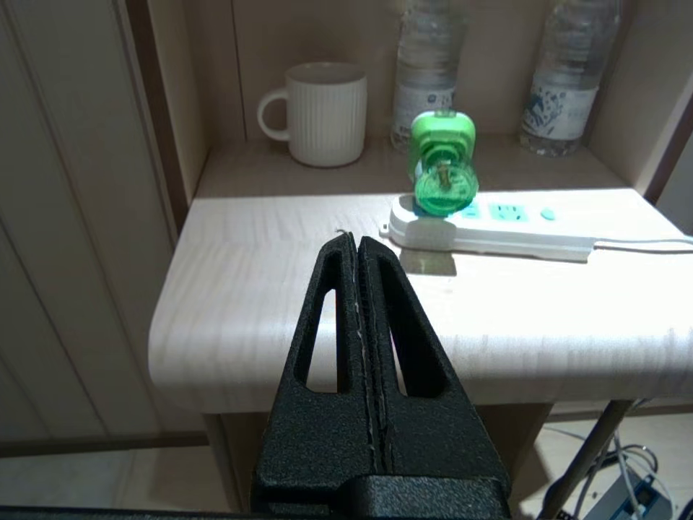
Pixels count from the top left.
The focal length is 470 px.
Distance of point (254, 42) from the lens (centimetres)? 53.4 cm
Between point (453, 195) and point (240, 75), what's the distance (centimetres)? 33.4 cm
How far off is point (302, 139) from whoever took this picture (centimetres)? 52.6 cm
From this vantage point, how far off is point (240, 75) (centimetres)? 55.2 cm
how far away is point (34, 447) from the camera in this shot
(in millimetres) 1026 mm
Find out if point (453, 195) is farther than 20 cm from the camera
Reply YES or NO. YES
